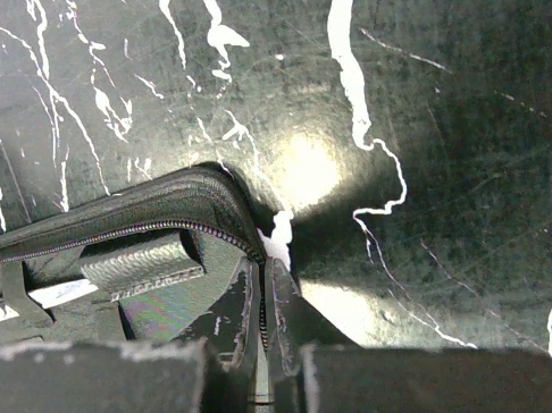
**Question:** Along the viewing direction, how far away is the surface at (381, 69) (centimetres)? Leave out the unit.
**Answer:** 11.9

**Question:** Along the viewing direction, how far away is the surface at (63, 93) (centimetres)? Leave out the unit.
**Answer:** 16.9

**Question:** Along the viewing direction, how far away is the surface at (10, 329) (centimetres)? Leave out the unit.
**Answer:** 22.8

